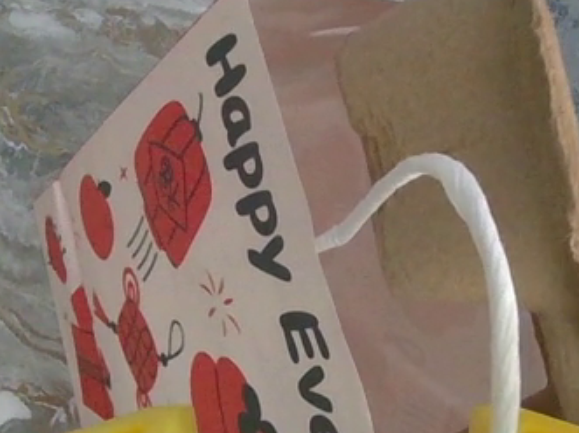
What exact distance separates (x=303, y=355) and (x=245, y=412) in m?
0.044

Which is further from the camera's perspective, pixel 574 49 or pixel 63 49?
pixel 574 49

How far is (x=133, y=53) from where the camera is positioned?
44.4 cm

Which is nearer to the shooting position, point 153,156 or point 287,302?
point 287,302

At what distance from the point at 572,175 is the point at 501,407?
0.187 feet

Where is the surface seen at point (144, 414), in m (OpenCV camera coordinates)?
(-0.018, 0.025, 0.087)

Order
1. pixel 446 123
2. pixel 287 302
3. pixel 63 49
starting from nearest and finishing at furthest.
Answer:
pixel 446 123
pixel 287 302
pixel 63 49

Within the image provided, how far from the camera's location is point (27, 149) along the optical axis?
39.6cm

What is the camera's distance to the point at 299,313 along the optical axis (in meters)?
0.180

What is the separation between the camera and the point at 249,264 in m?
0.196

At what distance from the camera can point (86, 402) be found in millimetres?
361

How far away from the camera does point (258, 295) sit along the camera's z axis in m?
0.195

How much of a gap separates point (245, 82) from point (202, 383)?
110mm

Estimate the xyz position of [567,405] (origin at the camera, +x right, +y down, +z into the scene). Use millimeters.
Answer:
(57, 39, 139)

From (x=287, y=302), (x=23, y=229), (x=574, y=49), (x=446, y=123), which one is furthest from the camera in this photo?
(x=574, y=49)

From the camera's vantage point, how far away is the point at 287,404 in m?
0.195

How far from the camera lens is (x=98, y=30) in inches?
17.08

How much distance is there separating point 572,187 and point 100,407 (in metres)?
0.283

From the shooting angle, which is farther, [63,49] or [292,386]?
[63,49]

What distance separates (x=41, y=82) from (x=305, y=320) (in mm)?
293

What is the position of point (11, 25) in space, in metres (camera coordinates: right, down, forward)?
(-0.163, -0.113, 0.405)

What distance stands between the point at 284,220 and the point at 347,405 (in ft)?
0.160

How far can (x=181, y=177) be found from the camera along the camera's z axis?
0.719ft
